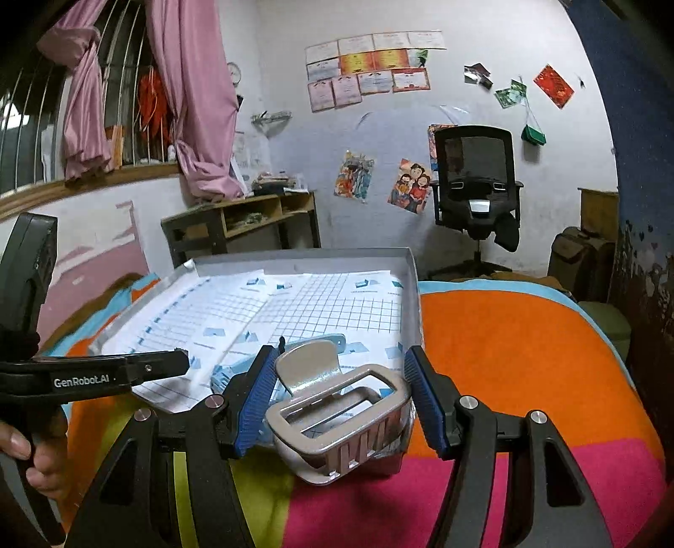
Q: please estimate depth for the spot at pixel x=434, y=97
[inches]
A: 58.2 in
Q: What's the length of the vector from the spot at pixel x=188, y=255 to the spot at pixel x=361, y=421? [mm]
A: 1341 mm
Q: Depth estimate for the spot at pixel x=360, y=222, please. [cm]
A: 202.5 cm
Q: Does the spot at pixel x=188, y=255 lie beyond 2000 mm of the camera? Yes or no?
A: no
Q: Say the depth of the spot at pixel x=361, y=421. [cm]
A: 8.7 cm
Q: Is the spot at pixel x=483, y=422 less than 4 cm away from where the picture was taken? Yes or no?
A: no
